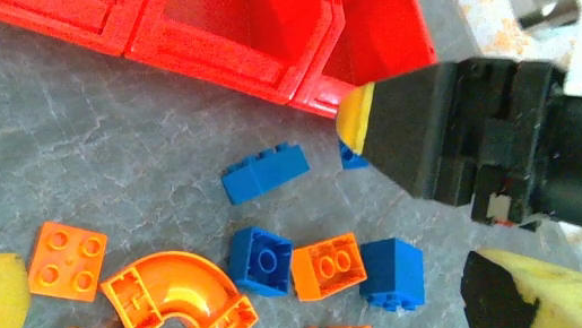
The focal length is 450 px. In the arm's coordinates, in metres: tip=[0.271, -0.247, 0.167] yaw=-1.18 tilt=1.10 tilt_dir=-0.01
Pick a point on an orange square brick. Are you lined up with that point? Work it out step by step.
Orange square brick: at (64, 269)
Going straight down, the gripper lands at: (42, 319)
Error right in the picture ≈ 0.003 m
Error up in the picture ≈ 0.020 m
Picture right, in the arm's axes = (cos(yaw), sin(yaw)) = (cos(-1.18), sin(-1.18)) = (0.381, -0.925)
Picture up, in the arm's axes = (-sin(yaw), cos(yaw)) = (0.925, 0.381)
Move = error right × picture right + error up × picture up = 0.003 × (0.381, -0.925) + 0.020 × (0.925, 0.381) = (0.020, 0.005) m
Goal = tip + move = (0.271, -0.247) + (0.020, 0.005) = (0.291, -0.242) m
Distance to move = √(0.020² + 0.005²) = 0.021 m
Lined up (within 0.02 m)? 0.021 ≥ 0.02, so no
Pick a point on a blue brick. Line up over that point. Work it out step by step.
Blue brick: at (260, 258)
Going straight down, the gripper lands at: (42, 319)
Error right in the picture ≈ 0.115 m
Error up in the picture ≈ 0.037 m
Picture right, in the arm's axes = (cos(yaw), sin(yaw)) = (cos(-1.18), sin(-1.18)) = (0.381, -0.925)
Picture up, in the arm's axes = (-sin(yaw), cos(yaw)) = (0.925, 0.381)
Move = error right × picture right + error up × picture up = 0.115 × (0.381, -0.925) + 0.037 × (0.925, 0.381) = (0.078, -0.092) m
Goal = tip + move = (0.271, -0.247) + (0.078, -0.092) = (0.349, -0.339) m
Distance to move = √(0.078² + (-0.092)²) = 0.121 m
Already lined up (within 0.02 m)? 0.121 ≥ 0.02, so no
